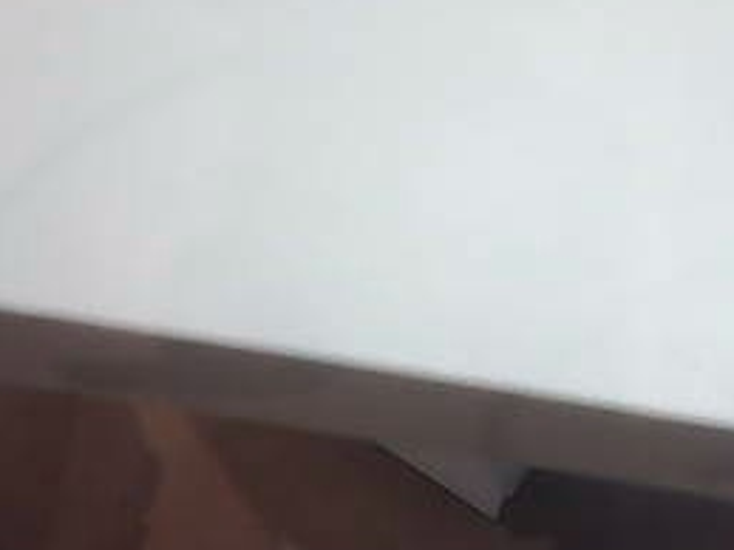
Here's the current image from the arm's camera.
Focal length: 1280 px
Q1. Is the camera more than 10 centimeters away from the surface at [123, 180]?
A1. yes

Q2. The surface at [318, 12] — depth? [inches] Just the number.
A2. 10.5

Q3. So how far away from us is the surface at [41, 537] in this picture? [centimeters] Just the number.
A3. 101.2

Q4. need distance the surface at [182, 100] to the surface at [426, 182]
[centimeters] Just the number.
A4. 5.0

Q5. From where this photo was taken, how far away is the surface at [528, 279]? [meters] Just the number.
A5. 0.231

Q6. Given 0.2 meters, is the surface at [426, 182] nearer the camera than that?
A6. no

